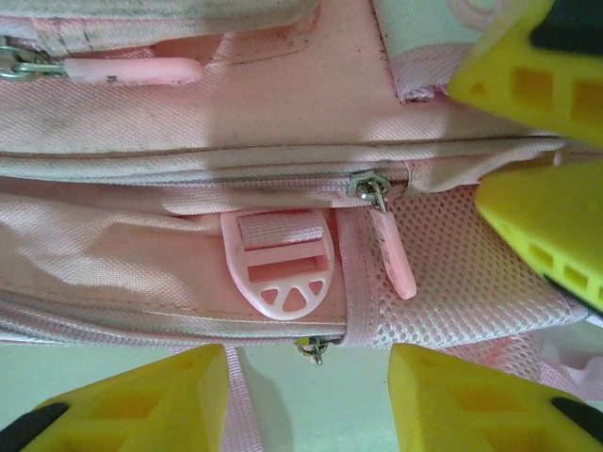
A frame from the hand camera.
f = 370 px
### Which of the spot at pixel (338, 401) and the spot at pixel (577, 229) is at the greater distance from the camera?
The spot at pixel (338, 401)

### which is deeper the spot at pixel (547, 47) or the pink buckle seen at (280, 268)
The pink buckle seen at (280, 268)

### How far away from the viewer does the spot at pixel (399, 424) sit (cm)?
8.6 cm

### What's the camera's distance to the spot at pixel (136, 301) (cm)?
10.4 cm

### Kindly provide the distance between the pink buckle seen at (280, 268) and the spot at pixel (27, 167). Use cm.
6.8 cm

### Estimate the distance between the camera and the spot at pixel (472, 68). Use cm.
8.0 cm

